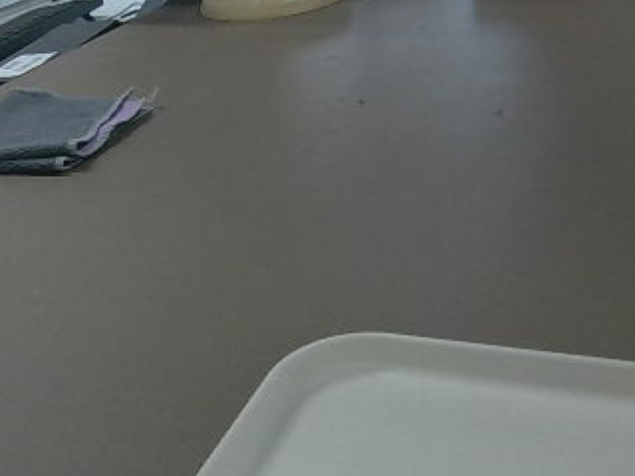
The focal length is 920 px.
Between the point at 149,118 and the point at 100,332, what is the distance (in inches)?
10.97

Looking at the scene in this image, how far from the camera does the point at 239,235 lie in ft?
1.49

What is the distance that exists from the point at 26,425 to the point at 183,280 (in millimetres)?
110

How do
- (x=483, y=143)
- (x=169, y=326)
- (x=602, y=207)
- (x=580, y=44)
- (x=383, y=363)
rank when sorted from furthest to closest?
1. (x=580, y=44)
2. (x=483, y=143)
3. (x=602, y=207)
4. (x=169, y=326)
5. (x=383, y=363)

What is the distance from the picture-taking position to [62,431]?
1.074 ft

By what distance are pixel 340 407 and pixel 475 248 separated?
0.12 metres

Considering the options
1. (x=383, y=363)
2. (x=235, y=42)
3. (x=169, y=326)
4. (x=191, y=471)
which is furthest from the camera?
(x=235, y=42)

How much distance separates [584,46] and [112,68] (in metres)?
0.37

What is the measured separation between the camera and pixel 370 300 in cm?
38.5

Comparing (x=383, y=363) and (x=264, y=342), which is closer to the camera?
(x=383, y=363)

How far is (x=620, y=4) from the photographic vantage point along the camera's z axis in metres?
0.73

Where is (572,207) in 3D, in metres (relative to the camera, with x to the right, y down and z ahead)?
(0.116, -0.014, 0.438)

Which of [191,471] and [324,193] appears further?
[324,193]

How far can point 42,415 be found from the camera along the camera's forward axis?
337 millimetres

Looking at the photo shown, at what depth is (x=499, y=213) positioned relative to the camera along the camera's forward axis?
0.44 meters

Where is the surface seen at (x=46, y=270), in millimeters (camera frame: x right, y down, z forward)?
(-133, 16, 443)

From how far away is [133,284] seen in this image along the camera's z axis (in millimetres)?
420

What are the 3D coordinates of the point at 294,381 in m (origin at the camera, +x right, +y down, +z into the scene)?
(-0.008, 0.050, 0.323)

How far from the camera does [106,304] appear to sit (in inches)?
15.99

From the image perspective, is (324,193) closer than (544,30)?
Yes

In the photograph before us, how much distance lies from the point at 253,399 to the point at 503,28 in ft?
1.60

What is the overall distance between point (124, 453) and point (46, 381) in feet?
0.20

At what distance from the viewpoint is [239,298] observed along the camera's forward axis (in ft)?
1.31
